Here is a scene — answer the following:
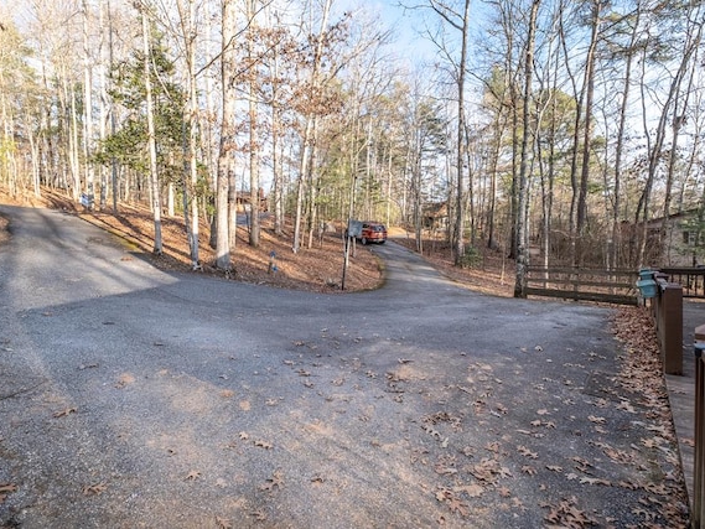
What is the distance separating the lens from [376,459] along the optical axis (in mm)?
3092

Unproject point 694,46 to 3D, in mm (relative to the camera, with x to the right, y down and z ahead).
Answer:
(13504, -8630, 15869)

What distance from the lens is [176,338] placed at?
5782 millimetres

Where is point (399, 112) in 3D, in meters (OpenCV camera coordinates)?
(3.55, -11.61, 29.77)

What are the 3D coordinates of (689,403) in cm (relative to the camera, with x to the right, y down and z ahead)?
(327, 135, 390)

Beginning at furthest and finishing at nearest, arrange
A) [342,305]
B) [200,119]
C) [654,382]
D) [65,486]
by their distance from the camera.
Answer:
1. [200,119]
2. [342,305]
3. [654,382]
4. [65,486]

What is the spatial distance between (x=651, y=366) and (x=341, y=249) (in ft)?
55.4

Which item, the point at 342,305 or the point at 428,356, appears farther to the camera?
the point at 342,305

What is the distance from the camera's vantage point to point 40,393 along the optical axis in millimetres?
3767

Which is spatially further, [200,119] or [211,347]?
[200,119]

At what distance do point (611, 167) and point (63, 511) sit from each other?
32782 millimetres

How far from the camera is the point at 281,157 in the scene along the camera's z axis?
21.3 metres

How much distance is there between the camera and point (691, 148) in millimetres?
21745

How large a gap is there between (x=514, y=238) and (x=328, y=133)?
1398cm

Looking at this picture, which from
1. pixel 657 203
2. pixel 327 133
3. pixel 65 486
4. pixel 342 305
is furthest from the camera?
pixel 657 203

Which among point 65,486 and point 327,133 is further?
point 327,133

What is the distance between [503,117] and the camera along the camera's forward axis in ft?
82.3

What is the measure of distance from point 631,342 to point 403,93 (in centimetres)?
2417

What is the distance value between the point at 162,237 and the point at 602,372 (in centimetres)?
1540

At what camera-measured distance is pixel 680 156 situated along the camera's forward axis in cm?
1950

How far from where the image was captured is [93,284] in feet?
28.8

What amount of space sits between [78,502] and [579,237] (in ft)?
60.0

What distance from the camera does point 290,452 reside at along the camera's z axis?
10.2 ft
